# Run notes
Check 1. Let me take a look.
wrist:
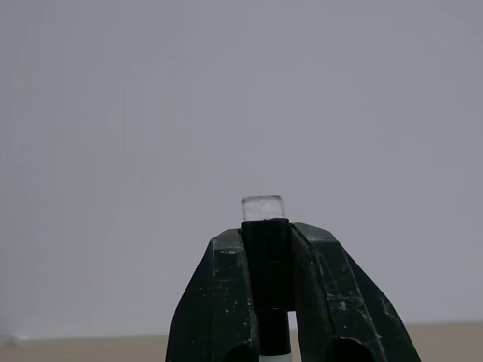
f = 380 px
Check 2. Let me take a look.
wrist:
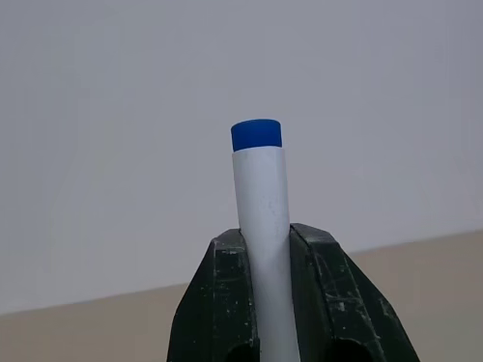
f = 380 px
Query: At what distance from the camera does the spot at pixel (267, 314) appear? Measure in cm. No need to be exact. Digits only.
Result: 9
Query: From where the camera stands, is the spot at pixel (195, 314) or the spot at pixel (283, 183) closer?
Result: spot at pixel (195, 314)
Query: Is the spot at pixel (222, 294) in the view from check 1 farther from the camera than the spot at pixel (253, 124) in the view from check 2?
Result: No.
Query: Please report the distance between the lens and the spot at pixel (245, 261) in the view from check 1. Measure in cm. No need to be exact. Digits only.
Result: 8
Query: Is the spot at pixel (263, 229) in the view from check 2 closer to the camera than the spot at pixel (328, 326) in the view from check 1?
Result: No.
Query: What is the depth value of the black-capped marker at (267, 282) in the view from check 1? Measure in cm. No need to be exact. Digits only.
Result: 9
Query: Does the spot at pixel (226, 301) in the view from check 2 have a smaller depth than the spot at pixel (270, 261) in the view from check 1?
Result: Yes.
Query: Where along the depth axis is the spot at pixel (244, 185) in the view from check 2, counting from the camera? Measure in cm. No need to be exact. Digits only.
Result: 9
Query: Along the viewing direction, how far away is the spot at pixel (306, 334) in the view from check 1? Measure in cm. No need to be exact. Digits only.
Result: 7
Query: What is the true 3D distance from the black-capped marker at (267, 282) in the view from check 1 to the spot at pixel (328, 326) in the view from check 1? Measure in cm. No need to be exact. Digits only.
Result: 3
